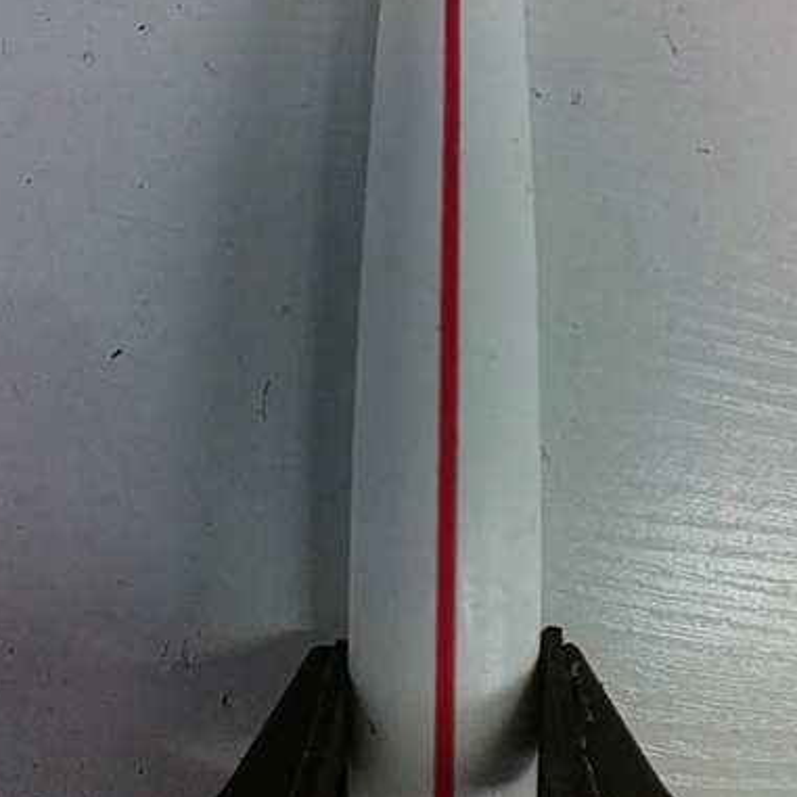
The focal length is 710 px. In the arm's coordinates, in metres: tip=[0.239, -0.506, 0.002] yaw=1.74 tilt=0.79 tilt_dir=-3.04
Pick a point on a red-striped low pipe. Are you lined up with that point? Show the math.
Red-striped low pipe: at (448, 595)
Where the gripper would land if lowered straight down: (452, 666)
Gap right in the image ≈ -0.001 m
Gap up in the image ≈ 0.011 m
Image right, in the arm's axes = (cos(yaw), sin(yaw)) = (cos(1.74), sin(1.74)) = (-0.168, 0.986)
Image up, in the arm's axes = (-sin(yaw), cos(yaw)) = (-0.986, -0.168)
Move = gap right × image right + gap up × image up = -0.001 × (-0.168, 0.986) + 0.011 × (-0.986, -0.168) = (-0.011, -0.003) m
Target = tip + move = (0.239, -0.506) + (-0.011, -0.003) = (0.228, -0.509) m
Length of the move = √((-0.011)² + (-0.003)²) = 0.011 m
Lined up (within 0.02 m)? 0.011 < 0.02, so yes
